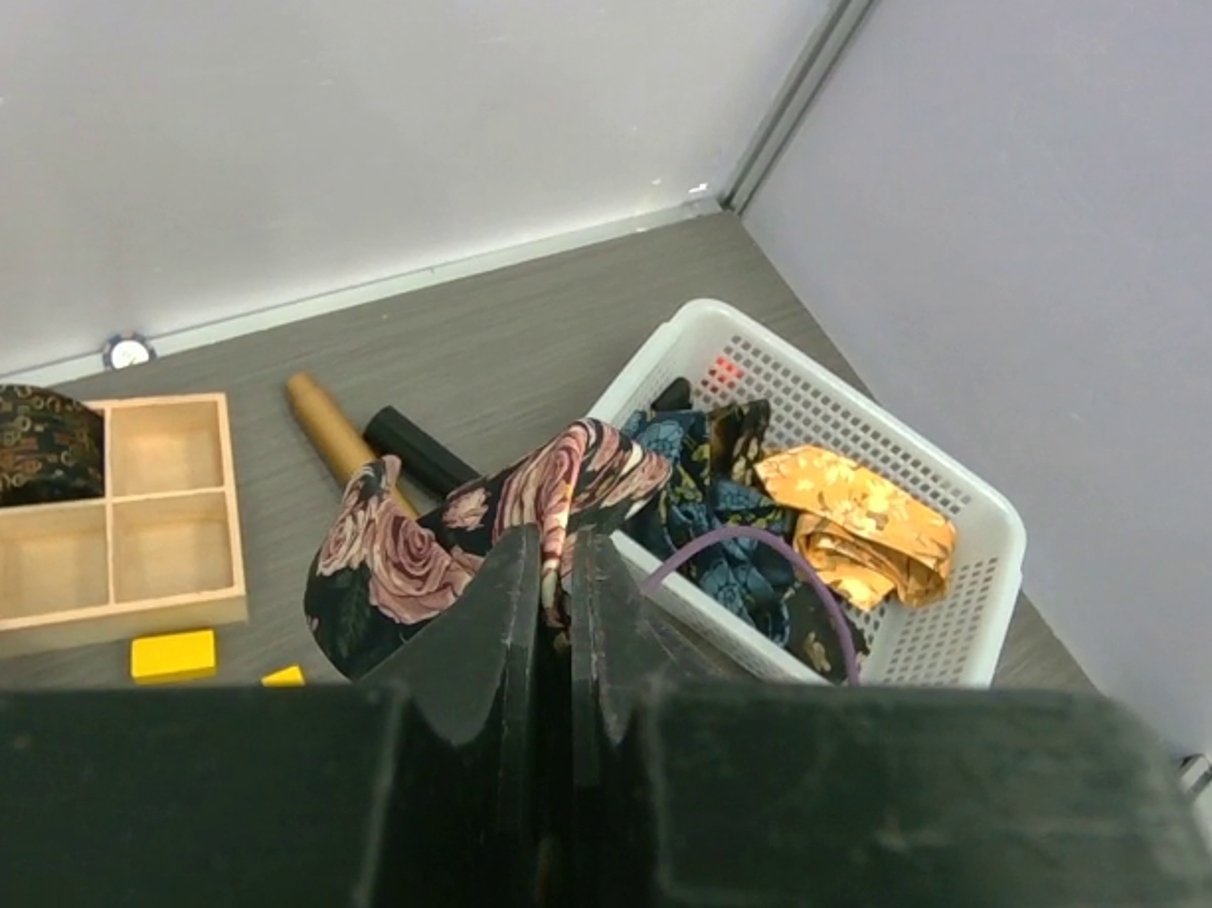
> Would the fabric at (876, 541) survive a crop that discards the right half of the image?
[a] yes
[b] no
b
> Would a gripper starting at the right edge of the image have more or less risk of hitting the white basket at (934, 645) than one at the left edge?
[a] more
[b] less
a
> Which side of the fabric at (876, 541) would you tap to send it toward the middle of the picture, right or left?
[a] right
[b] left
a
